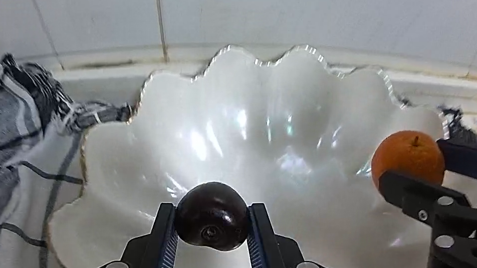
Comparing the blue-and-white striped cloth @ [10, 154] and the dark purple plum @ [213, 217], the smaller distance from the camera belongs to the dark purple plum.
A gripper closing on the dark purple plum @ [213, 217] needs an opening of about 2.7 cm.
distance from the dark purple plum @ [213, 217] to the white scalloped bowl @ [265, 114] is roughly 15.0 cm
